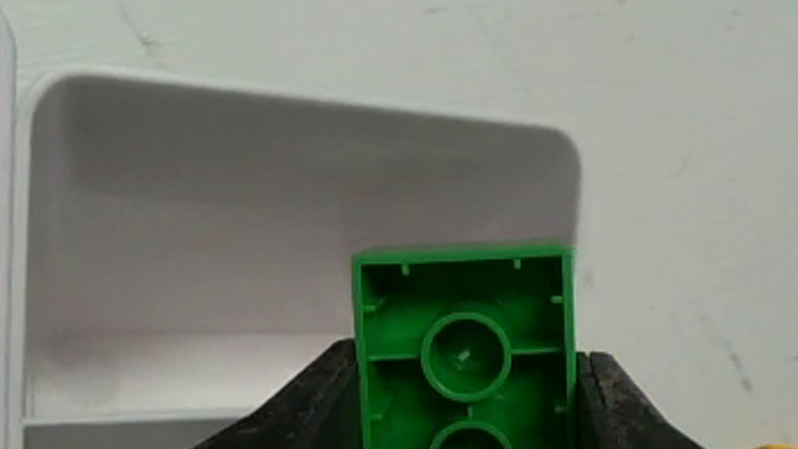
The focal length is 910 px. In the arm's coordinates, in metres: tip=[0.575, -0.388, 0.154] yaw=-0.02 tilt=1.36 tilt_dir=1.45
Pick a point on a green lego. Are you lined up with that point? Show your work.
Green lego: at (466, 350)
Where the gripper would land if it went straight down: (475, 370)
Gap right in the picture ≈ -0.006 m
Gap up in the picture ≈ -0.002 m
Picture right, in the arm's axes = (cos(yaw), sin(yaw)) = (cos(-0.02), sin(-0.02)) = (1.000, -0.020)
Picture up, in the arm's axes = (-sin(yaw), cos(yaw)) = (0.020, 1.000)
Move = gap right × picture right + gap up × picture up = -0.006 × (1.000, -0.020) + (-0.002) × (0.020, 1.000) = (-0.006, -0.002) m
Goal = tip + move = (0.575, -0.388) + (-0.006, -0.002) = (0.569, -0.390) m
Length of the move = √((-0.006)² + (-0.002)²) = 0.006 m
Lined up (within 0.02 m)? 0.006 < 0.02, so yes
